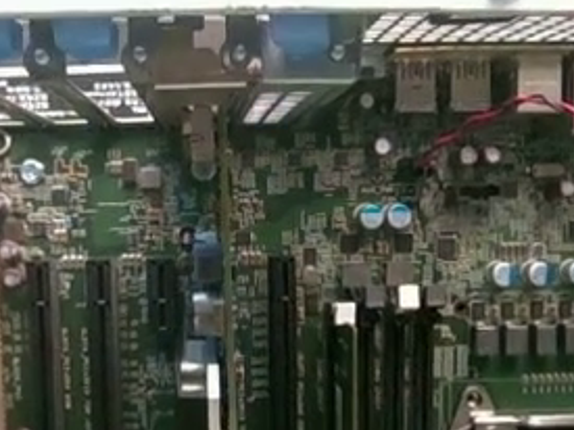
Tell me how far into the scene point (391, 420) sits, measured from the camera.
It's about 28.6 cm away.
Say whether point (437, 216) sits closer to the lens than point (203, 255) does. Answer yes or no.
no
Depth reading at point (69, 232)?
Somewhere near 27.7 cm.
